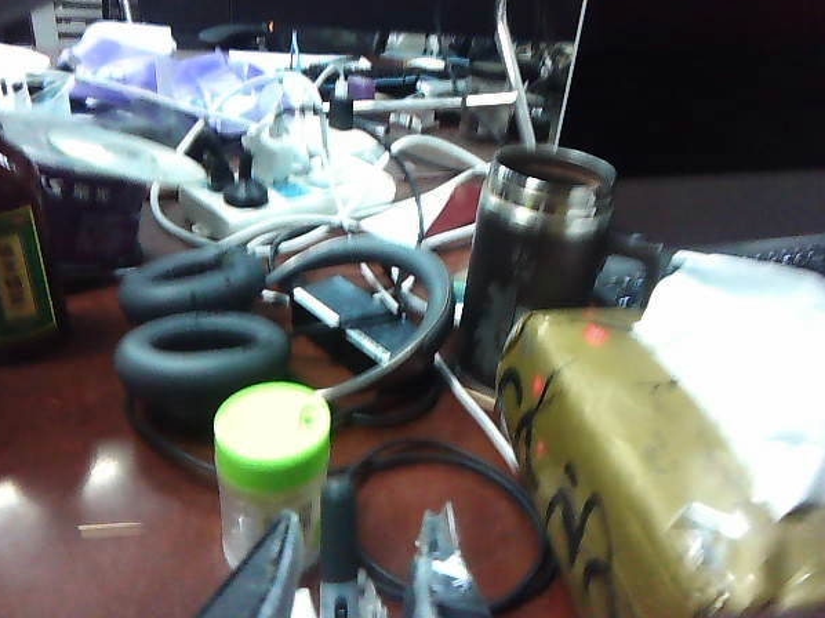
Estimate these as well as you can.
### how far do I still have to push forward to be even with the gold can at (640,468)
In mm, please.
~125 millimetres.

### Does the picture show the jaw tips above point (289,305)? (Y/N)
N.

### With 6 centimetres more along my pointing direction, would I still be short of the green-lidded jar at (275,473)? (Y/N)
Y.

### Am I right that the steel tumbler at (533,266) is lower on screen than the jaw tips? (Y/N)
N.

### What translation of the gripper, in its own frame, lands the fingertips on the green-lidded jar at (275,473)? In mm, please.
52 millimetres left, 124 millimetres down, 121 millimetres forward.

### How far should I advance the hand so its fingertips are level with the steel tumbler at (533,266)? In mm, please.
~266 millimetres.

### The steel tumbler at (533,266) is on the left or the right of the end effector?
Right.

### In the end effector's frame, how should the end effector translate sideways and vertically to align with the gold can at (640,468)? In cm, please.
10.2 centimetres right, 12.2 centimetres down.

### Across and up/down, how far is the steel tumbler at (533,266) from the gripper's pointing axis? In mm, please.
75 millimetres right, 106 millimetres down.

